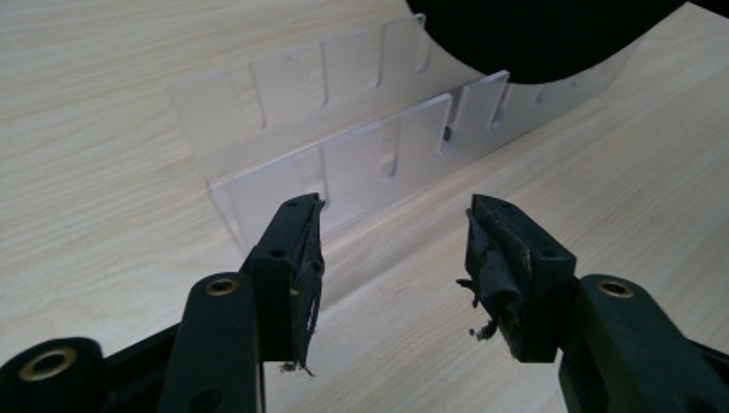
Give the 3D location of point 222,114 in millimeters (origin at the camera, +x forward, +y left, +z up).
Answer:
(186, 71, 46)

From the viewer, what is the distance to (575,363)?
0.069 meters

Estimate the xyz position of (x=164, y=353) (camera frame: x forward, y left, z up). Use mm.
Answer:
(67, 36, -27)

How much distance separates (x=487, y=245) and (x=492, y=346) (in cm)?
10.4

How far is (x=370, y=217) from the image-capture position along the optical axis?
0.213 meters

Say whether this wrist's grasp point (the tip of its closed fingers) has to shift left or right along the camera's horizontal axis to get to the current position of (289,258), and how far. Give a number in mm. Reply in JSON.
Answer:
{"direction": "left", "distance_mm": 25}

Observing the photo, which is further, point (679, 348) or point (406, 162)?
point (406, 162)

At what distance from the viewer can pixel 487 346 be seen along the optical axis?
0.574 ft

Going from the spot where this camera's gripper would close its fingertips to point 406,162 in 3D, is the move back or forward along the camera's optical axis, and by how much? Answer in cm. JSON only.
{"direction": "forward", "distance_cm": 7.7}

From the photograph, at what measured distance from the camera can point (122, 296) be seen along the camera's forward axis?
0.177 meters

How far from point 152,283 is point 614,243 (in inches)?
9.95

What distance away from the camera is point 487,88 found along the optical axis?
0.607ft

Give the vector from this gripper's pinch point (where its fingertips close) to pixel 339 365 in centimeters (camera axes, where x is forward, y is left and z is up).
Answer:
(5.2, 2.1, -6.3)

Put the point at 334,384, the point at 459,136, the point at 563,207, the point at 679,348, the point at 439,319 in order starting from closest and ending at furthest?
the point at 679,348 < the point at 334,384 < the point at 439,319 < the point at 459,136 < the point at 563,207

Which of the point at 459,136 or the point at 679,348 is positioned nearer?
the point at 679,348

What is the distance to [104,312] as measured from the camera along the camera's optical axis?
17.2 cm

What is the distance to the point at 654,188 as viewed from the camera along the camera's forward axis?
24.5 cm

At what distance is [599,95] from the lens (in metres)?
0.303

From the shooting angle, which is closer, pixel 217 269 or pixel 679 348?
pixel 679 348

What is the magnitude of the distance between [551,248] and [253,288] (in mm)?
60

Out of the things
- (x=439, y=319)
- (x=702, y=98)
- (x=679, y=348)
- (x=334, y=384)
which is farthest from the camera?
(x=702, y=98)

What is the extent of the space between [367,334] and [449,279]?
0.052 meters

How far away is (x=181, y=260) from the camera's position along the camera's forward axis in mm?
190

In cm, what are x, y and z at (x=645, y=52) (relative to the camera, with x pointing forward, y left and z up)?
(35.4, -26.8, 14.8)

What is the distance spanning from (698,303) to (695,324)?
0.014 meters

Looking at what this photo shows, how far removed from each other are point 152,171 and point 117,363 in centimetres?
18.9

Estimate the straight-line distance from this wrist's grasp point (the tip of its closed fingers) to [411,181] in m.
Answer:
0.099
